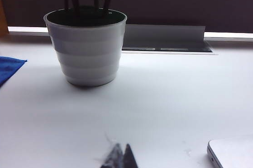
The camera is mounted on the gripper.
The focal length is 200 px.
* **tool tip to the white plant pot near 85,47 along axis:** 28.4 cm
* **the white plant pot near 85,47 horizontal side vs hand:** left
